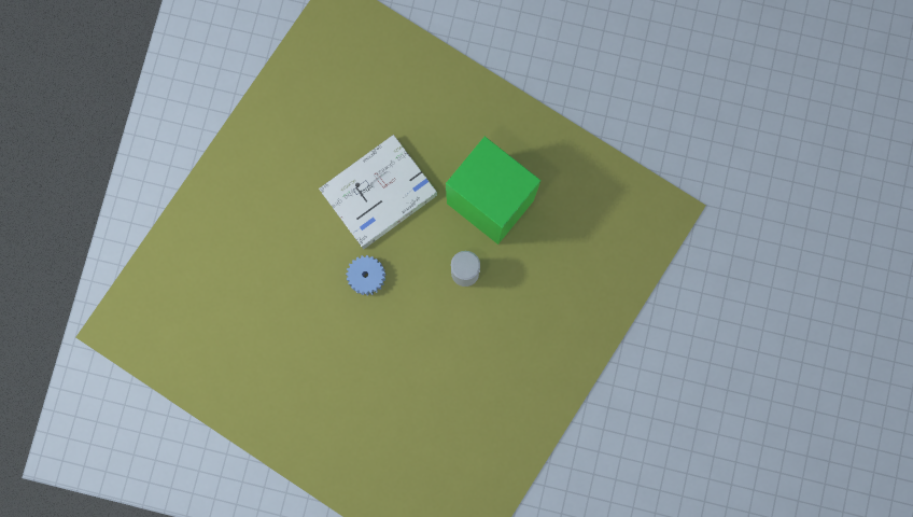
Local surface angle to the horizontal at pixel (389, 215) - 1 deg
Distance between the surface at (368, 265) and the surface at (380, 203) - 6.1cm
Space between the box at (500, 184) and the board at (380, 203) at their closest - 1.3cm
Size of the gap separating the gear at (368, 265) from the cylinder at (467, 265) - 6.3cm
